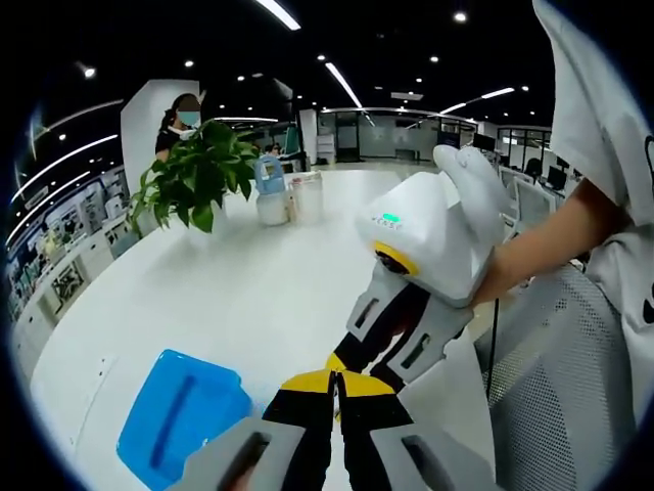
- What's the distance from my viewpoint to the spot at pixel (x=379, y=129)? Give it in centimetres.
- Roughly 516.8 cm.
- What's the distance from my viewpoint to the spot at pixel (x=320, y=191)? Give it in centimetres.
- Roughly 57.1 cm.
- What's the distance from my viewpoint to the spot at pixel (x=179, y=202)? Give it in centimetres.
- Roughly 38.8 cm.
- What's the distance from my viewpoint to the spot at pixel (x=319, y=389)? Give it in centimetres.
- Roughly 8.5 cm.
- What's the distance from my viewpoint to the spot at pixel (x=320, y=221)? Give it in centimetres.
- Roughly 61.5 cm.
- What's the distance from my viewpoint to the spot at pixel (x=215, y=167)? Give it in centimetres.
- Roughly 40.6 cm.
